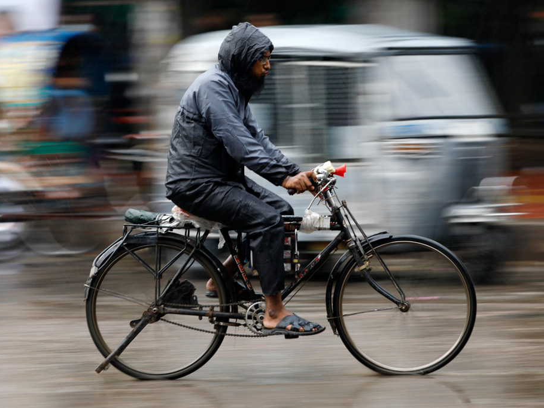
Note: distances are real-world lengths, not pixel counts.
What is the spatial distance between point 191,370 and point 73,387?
69 cm

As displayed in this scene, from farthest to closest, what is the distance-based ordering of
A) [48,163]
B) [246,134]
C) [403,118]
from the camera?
[48,163]
[403,118]
[246,134]

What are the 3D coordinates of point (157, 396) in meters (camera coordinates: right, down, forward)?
(-0.61, 1.03, 9.06)

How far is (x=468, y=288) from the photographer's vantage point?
9209 millimetres

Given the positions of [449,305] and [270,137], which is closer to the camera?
[449,305]

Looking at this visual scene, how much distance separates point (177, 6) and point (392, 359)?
38.5ft

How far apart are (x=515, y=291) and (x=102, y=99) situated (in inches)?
309

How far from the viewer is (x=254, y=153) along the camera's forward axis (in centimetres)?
886

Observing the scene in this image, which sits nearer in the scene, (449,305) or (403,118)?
(449,305)

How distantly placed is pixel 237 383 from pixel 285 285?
62cm

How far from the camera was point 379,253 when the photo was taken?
9.28 metres

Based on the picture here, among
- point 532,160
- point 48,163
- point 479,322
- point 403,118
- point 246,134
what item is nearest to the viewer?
point 246,134

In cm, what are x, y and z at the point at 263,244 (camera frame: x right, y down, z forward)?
(-5, 22, 902)

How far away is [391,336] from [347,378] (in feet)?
1.14

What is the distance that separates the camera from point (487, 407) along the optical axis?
8490mm

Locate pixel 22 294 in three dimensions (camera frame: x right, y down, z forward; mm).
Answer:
(-2062, 744, 13997)

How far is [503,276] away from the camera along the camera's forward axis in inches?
564

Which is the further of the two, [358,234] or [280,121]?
[280,121]

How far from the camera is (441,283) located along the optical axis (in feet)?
30.6

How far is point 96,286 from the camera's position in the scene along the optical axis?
9.51 meters

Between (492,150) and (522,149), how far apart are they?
35.0 ft

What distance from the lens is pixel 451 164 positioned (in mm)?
13614

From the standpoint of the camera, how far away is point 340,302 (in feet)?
30.7
